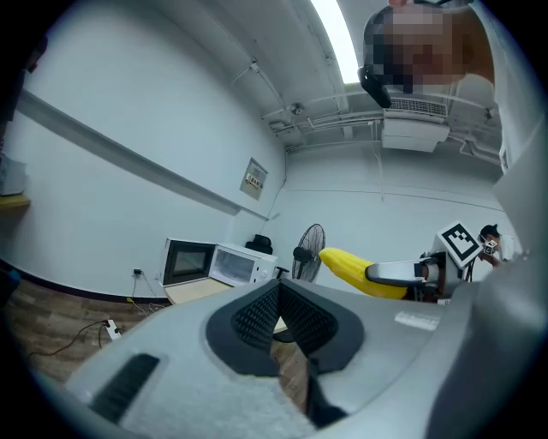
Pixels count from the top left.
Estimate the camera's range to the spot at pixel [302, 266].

1.50 m from the camera.

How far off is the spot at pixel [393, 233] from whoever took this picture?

Roughly 1.37 m.

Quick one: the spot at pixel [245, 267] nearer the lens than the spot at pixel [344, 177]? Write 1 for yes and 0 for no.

1

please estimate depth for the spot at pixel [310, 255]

It's 1.45 m away.

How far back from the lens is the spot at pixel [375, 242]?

Maybe 1.48 m.

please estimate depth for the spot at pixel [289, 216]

It's 2.29 m away.

